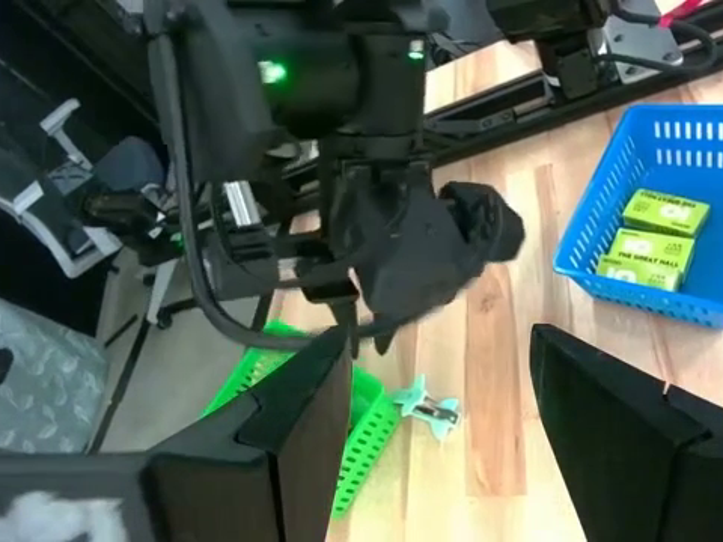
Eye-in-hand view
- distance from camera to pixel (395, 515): 13.7 in
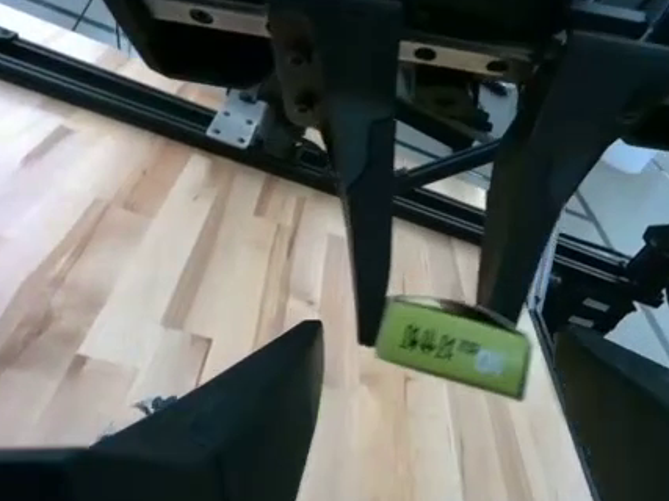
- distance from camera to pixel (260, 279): 20.0 in
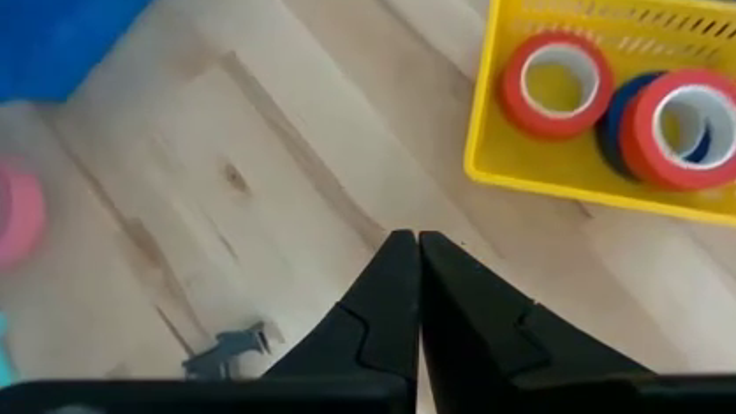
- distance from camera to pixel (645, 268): 13.0 in
